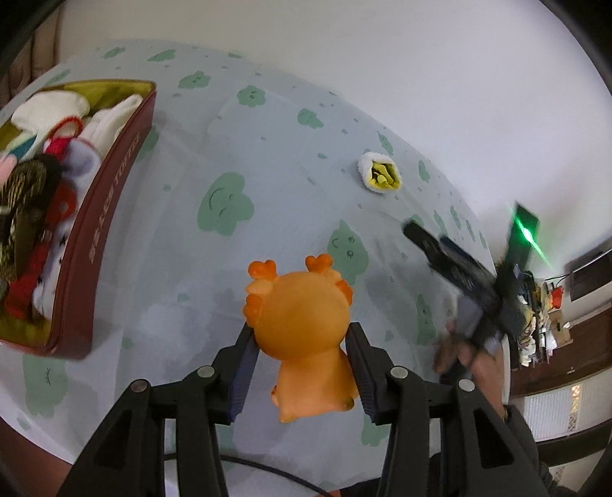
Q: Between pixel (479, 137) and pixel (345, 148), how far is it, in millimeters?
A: 414 millimeters
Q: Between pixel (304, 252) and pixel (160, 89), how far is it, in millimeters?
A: 293 millimeters
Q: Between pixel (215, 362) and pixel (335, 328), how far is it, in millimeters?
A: 52 millimeters
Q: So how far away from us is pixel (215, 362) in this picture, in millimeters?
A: 77 millimeters
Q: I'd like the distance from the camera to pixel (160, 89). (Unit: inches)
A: 8.0 inches
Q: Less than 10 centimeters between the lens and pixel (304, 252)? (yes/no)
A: no
